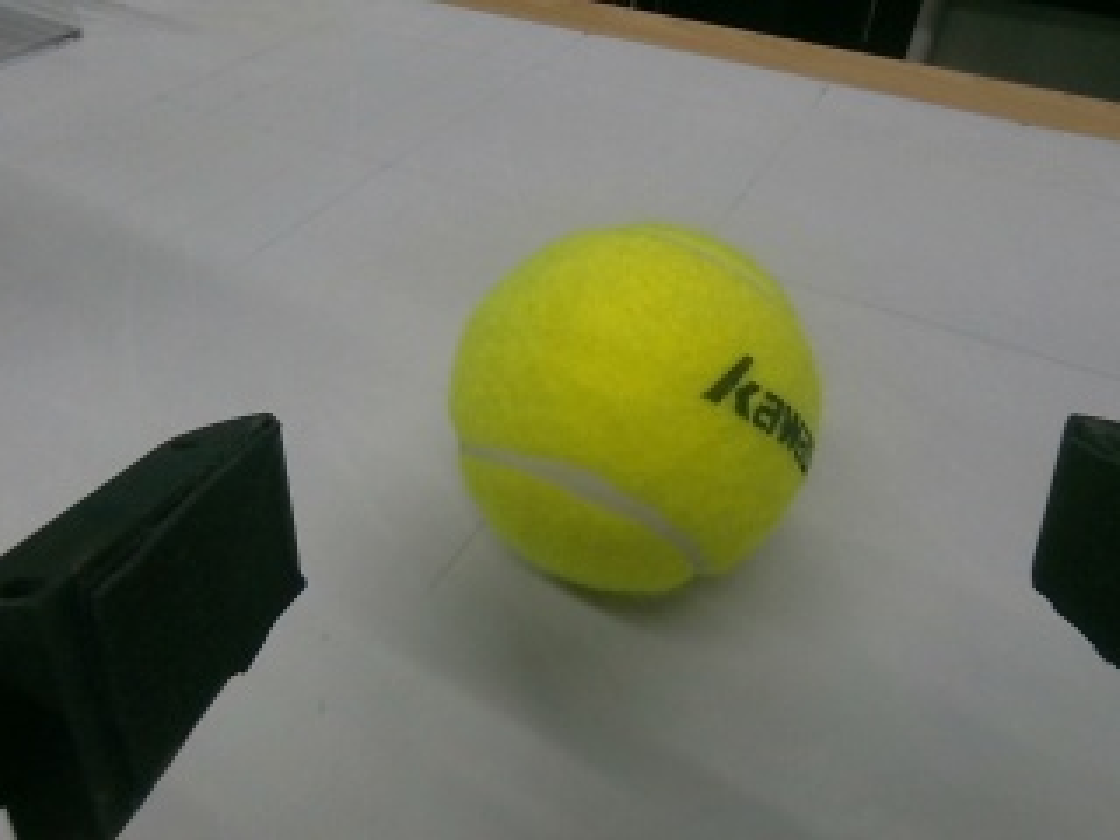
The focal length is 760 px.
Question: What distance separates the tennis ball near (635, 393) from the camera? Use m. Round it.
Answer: 0.11 m.

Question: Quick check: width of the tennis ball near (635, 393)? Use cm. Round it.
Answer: 6 cm.

